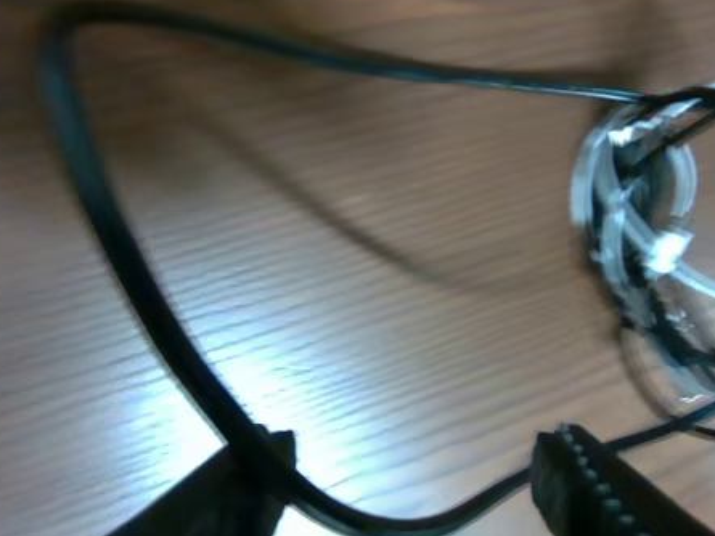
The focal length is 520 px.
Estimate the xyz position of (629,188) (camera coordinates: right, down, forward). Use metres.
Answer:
(0.114, -0.034, 0.208)

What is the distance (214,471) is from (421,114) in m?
0.14

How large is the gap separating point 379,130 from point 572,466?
0.12m

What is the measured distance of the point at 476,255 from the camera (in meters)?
0.20

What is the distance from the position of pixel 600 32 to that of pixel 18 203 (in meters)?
0.20

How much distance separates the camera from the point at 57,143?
0.15 meters

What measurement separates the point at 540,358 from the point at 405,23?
0.469 ft

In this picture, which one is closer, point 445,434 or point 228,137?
point 228,137

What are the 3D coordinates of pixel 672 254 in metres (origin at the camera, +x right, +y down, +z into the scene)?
(0.143, -0.006, 0.221)

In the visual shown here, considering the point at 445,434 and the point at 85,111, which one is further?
the point at 445,434

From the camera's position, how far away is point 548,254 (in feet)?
0.68

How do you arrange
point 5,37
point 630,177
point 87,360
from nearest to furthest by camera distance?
1. point 5,37
2. point 87,360
3. point 630,177

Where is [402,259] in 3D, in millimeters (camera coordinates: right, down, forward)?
(17, -3, 187)

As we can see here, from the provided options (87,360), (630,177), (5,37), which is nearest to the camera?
(5,37)

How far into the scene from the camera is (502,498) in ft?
0.75

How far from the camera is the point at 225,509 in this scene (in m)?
0.07

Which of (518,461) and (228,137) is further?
(518,461)

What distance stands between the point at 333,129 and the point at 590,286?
130mm

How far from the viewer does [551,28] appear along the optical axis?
18.5 cm

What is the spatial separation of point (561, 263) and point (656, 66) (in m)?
0.09

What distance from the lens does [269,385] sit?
18.1 centimetres

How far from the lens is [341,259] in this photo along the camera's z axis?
17.9 centimetres

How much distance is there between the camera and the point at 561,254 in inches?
8.22
